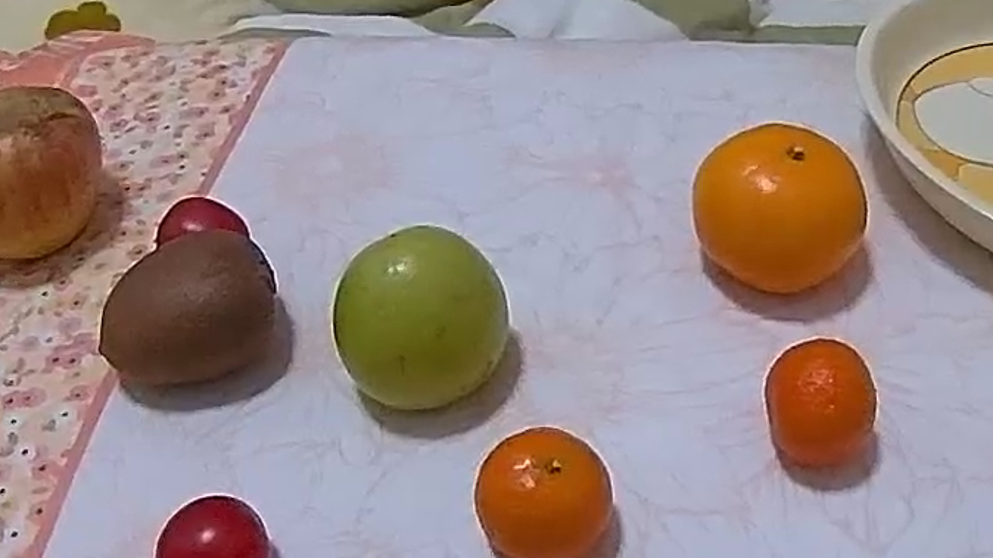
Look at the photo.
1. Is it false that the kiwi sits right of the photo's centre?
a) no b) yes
b)
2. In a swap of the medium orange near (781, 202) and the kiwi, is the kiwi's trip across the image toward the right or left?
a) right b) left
a)
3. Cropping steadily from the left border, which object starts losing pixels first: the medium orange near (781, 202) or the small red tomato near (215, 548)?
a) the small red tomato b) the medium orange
a)
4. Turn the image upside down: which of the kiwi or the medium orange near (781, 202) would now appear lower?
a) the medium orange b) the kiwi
a)
